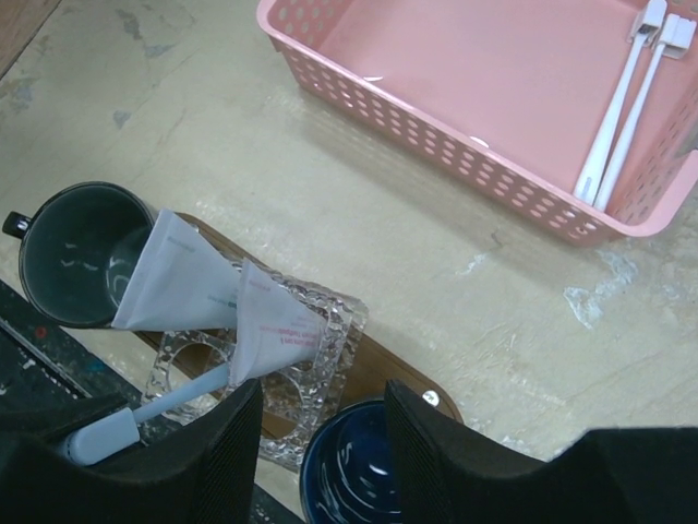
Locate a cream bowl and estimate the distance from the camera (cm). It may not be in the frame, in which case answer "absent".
absent
How far is the spot at pixel (x=449, y=499) from where the picture was taken? [cm]
7.0 cm
Where in the image do you see a pink lattice plastic basket, and how far from the camera (in cm)? It may not be in the frame, in which case answer "absent".
(x=429, y=122), 30.0 cm
